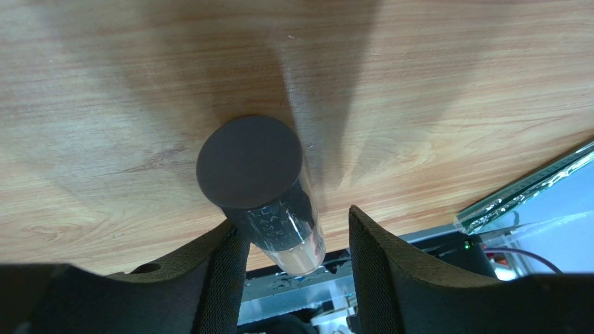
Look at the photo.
> Quick one: is the shiny dark lid under 13 mm wide? Answer yes or no.
No
